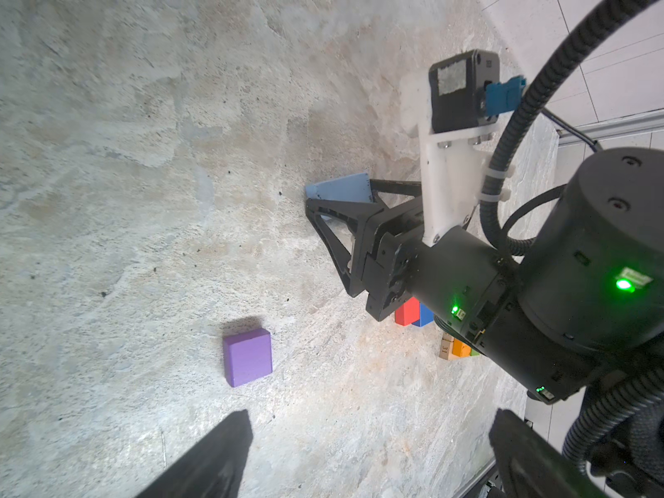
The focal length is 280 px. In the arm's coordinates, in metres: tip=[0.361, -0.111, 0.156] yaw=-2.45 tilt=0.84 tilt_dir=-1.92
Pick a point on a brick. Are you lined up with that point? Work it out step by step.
Brick: pixel (338, 191)
Spot straight below the gripper: (224, 329)
Error right in the image ≈ 0.086 m
Error up in the image ≈ 0.098 m
Image right, in the arm's axes = (cos(yaw), sin(yaw)) = (cos(-2.45), sin(-2.45)) = (-0.770, -0.638)
Image up, in the arm's axes = (-sin(yaw), cos(yaw)) = (0.638, -0.770)
Move = error right · image right + error up · image up = 0.086 · (-0.770, -0.638) + 0.098 · (0.638, -0.770) = (-0.004, -0.130) m
New position = tip + move = (0.361, -0.111) + (-0.004, -0.130) = (0.357, -0.241) m
Distance to move = √((-0.004)² + (-0.130)²) = 0.130 m
Lined up (within 0.02 m)? 0.130 ≥ 0.02, so no
